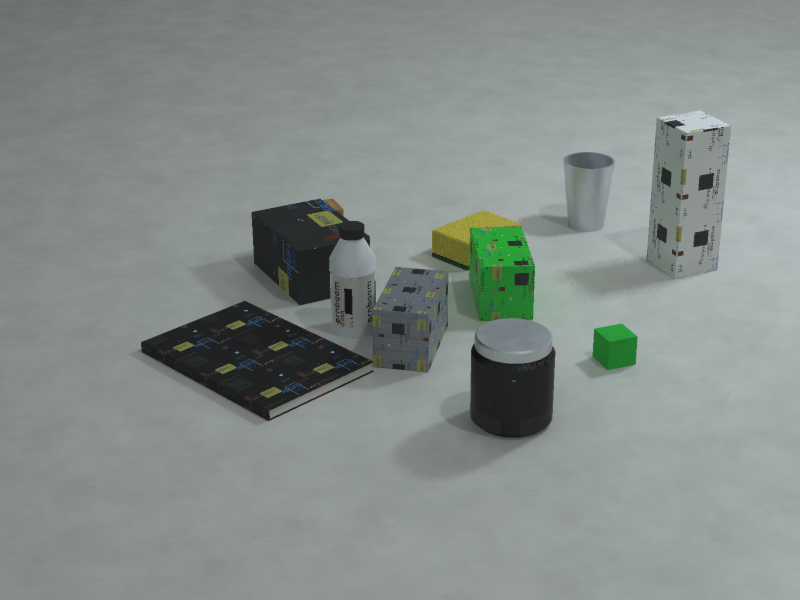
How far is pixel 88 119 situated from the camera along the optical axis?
253.6 cm

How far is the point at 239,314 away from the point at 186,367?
14.4cm

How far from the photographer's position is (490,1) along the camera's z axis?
3.254 metres

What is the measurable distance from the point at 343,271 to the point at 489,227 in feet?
0.812

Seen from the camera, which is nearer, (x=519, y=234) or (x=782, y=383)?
(x=782, y=383)

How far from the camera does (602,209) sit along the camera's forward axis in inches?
81.29

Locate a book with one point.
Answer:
(257, 359)

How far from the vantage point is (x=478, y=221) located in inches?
79.06

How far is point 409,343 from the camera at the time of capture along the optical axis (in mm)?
1692

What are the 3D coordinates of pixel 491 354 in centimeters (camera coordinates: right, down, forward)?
(9.5, 5.7, 153.4)

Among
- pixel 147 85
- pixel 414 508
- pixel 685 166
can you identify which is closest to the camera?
pixel 414 508

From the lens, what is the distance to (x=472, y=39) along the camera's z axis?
297.7 cm

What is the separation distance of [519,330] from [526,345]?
0.035 m

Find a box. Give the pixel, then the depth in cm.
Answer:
[687,193], 188.2 cm

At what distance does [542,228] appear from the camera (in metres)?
2.088

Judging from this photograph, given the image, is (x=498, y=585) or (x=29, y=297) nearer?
(x=498, y=585)

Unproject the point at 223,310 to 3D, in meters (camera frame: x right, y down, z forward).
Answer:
(-0.218, 0.013, 1.824)

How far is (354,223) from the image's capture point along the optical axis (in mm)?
1752

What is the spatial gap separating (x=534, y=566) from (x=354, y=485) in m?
0.220
